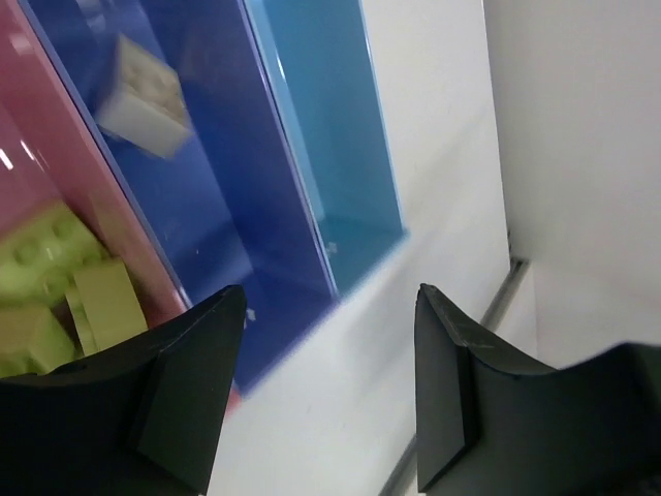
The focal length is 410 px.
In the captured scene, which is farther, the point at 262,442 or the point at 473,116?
the point at 473,116

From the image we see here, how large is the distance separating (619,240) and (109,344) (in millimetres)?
680

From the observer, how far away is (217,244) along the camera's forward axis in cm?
24.3

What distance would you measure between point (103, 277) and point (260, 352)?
7.8 centimetres

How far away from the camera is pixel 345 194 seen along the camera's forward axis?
285mm

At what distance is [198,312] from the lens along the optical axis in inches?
4.43

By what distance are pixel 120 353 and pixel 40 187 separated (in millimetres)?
131

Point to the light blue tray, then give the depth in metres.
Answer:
(331, 124), 0.259 metres

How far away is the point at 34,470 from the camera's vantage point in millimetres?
50

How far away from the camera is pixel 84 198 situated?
159 mm

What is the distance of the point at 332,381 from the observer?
13.93 inches

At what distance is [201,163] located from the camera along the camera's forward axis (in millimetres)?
226

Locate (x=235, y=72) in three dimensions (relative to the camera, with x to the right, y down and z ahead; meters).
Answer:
(-0.041, -0.078, 0.176)

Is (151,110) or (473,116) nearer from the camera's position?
(151,110)

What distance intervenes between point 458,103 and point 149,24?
1.121 feet

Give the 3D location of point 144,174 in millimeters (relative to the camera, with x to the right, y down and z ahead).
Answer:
(-94, -39, 204)

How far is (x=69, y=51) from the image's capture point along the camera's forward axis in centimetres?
17.2

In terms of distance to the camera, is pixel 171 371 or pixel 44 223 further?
pixel 44 223

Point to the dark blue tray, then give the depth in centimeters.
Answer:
[208, 176], 23.1 centimeters
